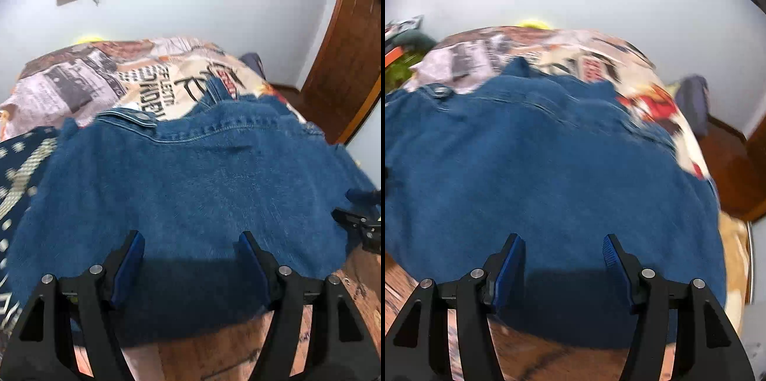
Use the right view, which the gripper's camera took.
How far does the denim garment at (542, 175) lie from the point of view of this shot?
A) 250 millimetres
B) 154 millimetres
B
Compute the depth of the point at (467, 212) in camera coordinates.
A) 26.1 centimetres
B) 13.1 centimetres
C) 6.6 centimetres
B
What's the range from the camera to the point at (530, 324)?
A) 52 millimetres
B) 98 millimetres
B
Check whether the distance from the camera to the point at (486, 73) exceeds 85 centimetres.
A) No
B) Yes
A
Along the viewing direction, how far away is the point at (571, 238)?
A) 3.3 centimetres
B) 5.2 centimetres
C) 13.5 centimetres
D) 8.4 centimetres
C
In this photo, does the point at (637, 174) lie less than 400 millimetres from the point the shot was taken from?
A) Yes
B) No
A
